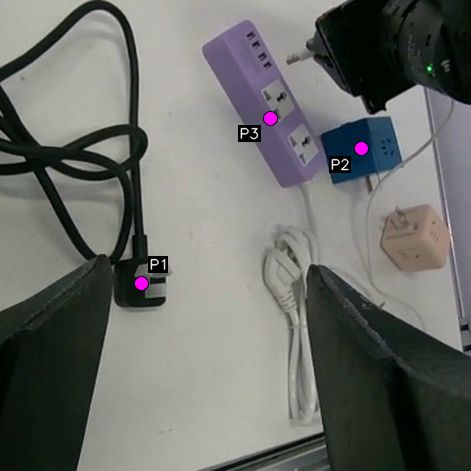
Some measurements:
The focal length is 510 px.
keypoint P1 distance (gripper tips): 22.2cm.
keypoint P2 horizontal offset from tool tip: Right: 14.1cm.
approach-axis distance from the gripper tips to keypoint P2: 31.3cm.
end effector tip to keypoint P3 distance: 33.8cm.
